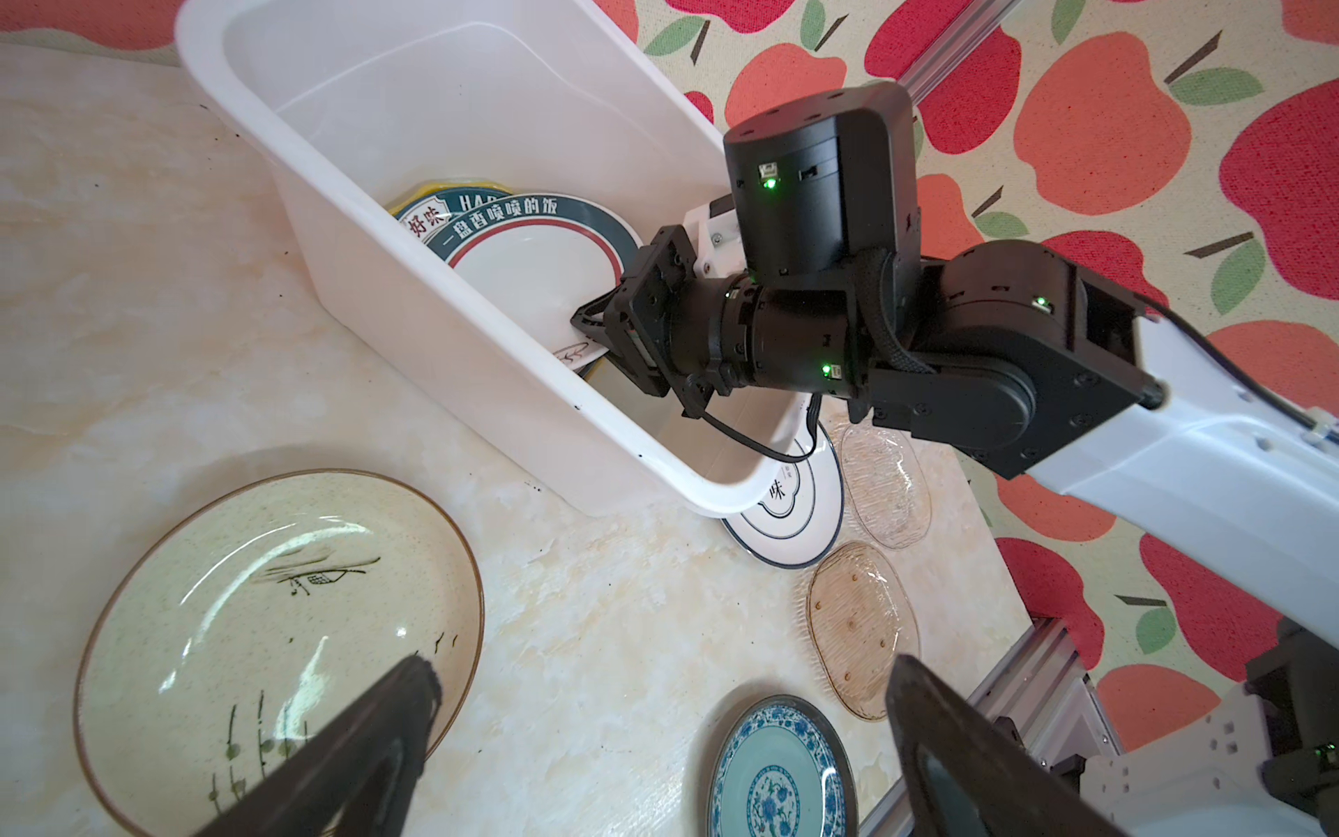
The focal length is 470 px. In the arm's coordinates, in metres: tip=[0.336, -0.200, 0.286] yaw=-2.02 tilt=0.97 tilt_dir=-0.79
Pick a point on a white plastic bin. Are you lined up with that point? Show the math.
White plastic bin: at (379, 97)
Spot straight below the gripper: (482, 652)
Offset right in the picture ≈ -0.118 m
Offset up in the picture ≈ 0.303 m
Picture right, in the arm's axes = (cos(yaw), sin(yaw)) = (cos(-2.02), sin(-2.02)) = (-0.434, -0.901)
Picture up, in the arm's axes = (-sin(yaw), cos(yaw)) = (0.901, -0.434)
Move = offset right · picture right + offset up · picture up = -0.118 · (-0.434, -0.901) + 0.303 · (0.901, -0.434) = (0.324, -0.025) m
Goal = tip + move = (0.336, -0.200) + (0.324, -0.025) = (0.660, -0.225) m
Distance to move = √(0.324² + (-0.025)²) = 0.325 m
Lined up (within 0.02 m)? 0.325 ≥ 0.02, so no
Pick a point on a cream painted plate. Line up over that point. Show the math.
Cream painted plate: at (318, 577)
Spot straight below the gripper: (482, 652)
Offset right in the picture ≈ -0.098 m
Offset up in the picture ≈ 0.039 m
Picture right, in the arm's axes = (cos(yaw), sin(yaw)) = (cos(-2.02), sin(-2.02)) = (-0.434, -0.901)
Picture up, in the arm's axes = (-sin(yaw), cos(yaw)) = (0.901, -0.434)
Move = offset right · picture right + offset up · picture up = -0.098 · (-0.434, -0.901) + 0.039 · (0.901, -0.434) = (0.078, 0.071) m
Goal = tip + move = (0.336, -0.200) + (0.078, 0.071) = (0.414, -0.129) m
Distance to move = √(0.078² + 0.071²) = 0.105 m
Already lined up (within 0.02 m)? 0.105 ≥ 0.02, so no
